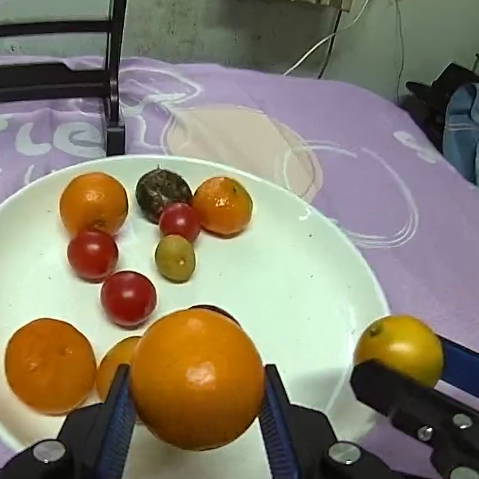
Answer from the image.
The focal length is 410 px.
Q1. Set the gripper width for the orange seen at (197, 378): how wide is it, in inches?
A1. About 1.3 in

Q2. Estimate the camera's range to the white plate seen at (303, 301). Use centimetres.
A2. About 26.3 cm

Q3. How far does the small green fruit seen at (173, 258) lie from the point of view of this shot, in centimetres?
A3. About 24.4 cm

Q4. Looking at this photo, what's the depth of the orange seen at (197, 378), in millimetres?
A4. About 91 mm

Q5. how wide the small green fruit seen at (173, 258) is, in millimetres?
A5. About 24 mm

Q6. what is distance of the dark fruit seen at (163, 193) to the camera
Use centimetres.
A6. About 28.2 cm

